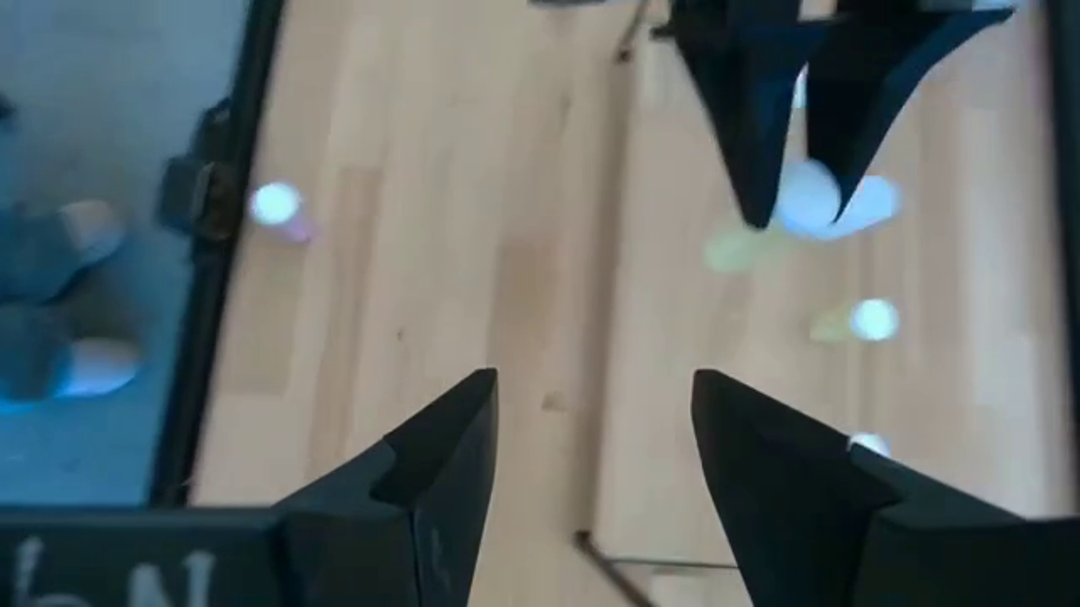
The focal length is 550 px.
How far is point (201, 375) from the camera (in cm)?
38.4
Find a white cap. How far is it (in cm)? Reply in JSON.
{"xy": [275, 199], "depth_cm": 35.1}
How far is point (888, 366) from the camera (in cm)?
46.8
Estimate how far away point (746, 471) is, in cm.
8.3
